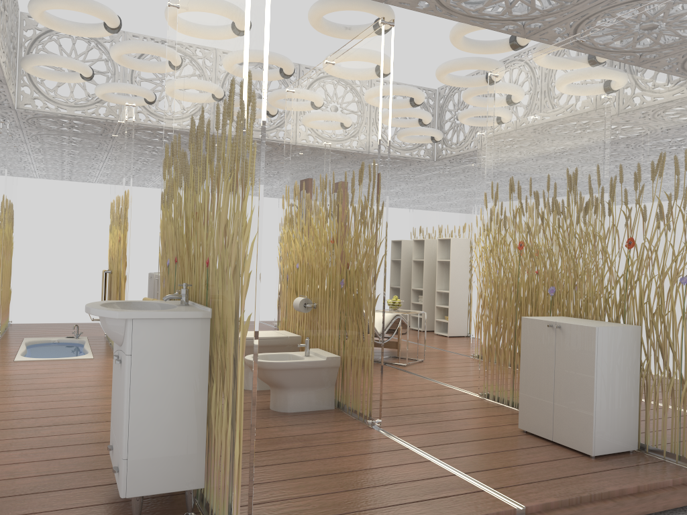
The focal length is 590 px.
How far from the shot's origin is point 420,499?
8.60ft

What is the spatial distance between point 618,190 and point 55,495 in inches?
134

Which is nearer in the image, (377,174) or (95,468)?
(95,468)

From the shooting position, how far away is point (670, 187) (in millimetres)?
3301

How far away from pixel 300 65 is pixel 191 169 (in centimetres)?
663

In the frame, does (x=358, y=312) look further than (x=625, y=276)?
Yes

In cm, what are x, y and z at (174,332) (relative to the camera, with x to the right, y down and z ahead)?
(-65, 29, 229)

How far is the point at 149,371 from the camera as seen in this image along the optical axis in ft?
7.40

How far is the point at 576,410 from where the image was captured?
11.1 ft

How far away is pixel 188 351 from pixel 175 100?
1610 millimetres

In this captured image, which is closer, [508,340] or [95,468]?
[95,468]

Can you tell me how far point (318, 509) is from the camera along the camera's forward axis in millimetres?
2483

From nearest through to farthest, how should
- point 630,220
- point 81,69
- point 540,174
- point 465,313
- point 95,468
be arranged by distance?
point 95,468
point 630,220
point 540,174
point 81,69
point 465,313

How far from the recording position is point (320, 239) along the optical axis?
4.56 metres

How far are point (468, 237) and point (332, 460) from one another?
633 cm

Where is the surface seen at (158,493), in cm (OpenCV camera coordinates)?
(-71, 90, 227)

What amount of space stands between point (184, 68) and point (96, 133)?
20.3ft

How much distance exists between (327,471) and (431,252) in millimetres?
6784

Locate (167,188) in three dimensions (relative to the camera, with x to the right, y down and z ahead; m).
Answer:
(-1.02, -0.40, 3.44)

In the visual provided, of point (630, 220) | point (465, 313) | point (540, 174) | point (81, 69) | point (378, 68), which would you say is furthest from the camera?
point (465, 313)

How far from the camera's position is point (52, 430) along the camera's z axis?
3477 millimetres

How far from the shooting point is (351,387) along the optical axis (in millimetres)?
4000

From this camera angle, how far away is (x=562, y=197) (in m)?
4.01
